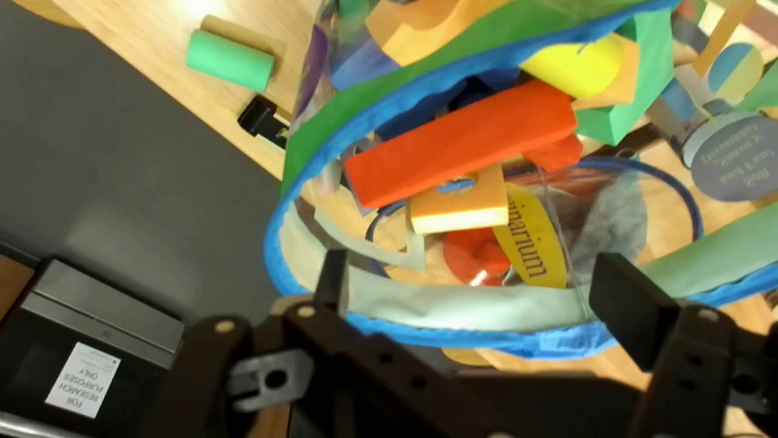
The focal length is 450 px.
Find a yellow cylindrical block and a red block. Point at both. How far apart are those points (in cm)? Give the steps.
Yellow cylindrical block: at (577, 66), depth: about 26.3 cm
Red block: at (461, 145), depth: about 29.6 cm
Offset across the image: about 7.5 cm
Depth offset = 29.6 - 26.3 = 3.3 cm
Distance = sqrt(offset across the image^2 + depth offset^2) = sqrt(7.5^2 + 3.3^2) = 8.2 cm
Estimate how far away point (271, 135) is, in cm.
48.7
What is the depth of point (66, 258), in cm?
206.6
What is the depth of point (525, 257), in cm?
38.7
